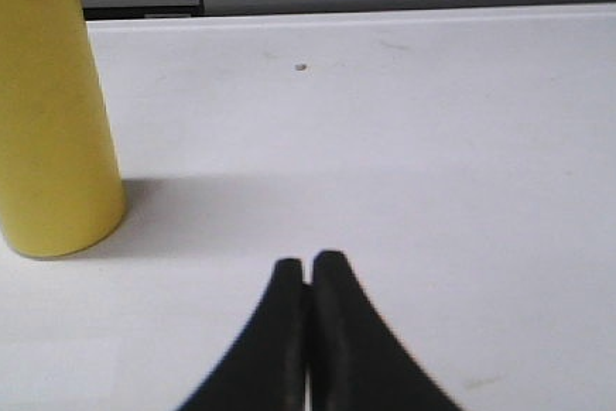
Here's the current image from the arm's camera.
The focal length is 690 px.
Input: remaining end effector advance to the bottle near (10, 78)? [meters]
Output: The axial distance from the jaws to the bottle near (10, 78) is 0.175m.
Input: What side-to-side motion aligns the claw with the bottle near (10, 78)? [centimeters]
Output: The TCP must translate sideways to align with the bottle near (10, 78), by 12.7cm to the left.
